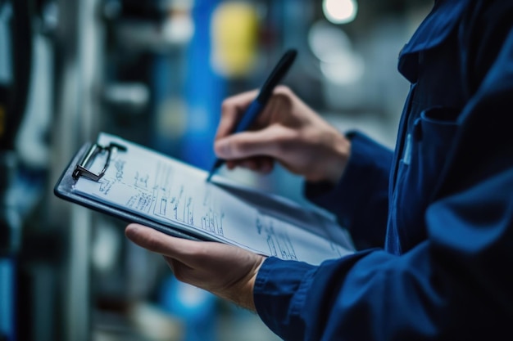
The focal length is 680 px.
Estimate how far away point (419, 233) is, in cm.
49.6
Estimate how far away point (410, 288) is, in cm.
45.2
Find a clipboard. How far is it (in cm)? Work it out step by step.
Position in the image: (197, 204)
Edges: (66, 167), (351, 248)
Apparent size = √((351 − 66)² + (248 − 167)²) = 296 px
Real size ≈ 24.8 cm
Depth = focal length × real size / apparent size = 680 × 24.8 / 296 = 57.0 cm
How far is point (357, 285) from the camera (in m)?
0.476
